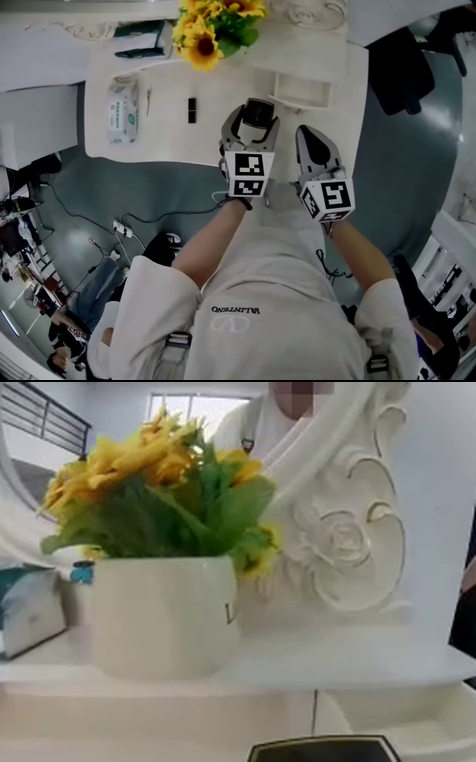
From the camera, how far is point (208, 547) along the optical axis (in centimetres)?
19.3

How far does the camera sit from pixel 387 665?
0.190m

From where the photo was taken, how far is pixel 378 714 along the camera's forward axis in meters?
0.198

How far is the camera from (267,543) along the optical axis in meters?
0.267

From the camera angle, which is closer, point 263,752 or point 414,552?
point 263,752

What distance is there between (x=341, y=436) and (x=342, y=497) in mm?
65

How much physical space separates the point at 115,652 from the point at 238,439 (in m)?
0.247

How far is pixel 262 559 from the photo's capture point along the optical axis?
0.277 m

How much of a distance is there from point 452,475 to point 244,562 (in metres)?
0.326

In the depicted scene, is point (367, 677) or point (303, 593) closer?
point (367, 677)

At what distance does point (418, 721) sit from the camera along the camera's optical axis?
0.648 feet

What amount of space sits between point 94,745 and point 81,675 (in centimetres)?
10.0

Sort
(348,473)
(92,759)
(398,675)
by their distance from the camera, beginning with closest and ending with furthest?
1. (398,675)
2. (92,759)
3. (348,473)

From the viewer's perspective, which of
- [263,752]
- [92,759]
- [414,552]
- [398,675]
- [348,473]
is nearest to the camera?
[263,752]

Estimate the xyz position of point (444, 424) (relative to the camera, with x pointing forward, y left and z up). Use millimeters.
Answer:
(309, -268, 236)

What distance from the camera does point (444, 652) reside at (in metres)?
0.212

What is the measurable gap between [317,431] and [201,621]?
0.730ft

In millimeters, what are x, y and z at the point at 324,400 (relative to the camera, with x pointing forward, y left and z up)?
(266, -77, 183)

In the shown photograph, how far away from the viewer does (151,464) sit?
188mm

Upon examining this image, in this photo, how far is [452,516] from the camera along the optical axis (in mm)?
323

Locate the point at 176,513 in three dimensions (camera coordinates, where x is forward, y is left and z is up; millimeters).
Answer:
(175, 37, 36)

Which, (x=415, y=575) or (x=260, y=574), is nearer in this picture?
(x=260, y=574)

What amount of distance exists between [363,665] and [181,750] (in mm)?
184
